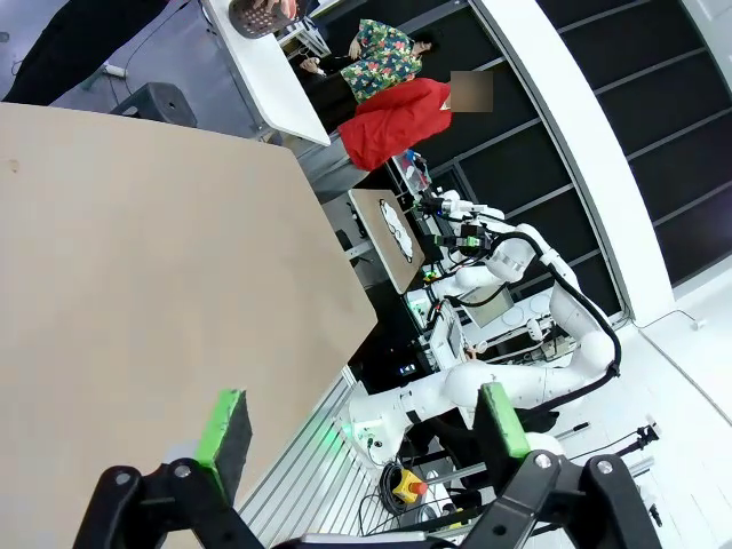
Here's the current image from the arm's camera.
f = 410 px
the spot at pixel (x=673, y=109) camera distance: 3463 millimeters.
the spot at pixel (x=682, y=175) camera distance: 3632 millimeters.
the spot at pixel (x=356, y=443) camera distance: 1052 millimeters.
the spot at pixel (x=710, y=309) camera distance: 3400 millimeters.
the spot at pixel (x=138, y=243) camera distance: 505 millimeters.
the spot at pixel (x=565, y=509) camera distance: 94 millimeters.
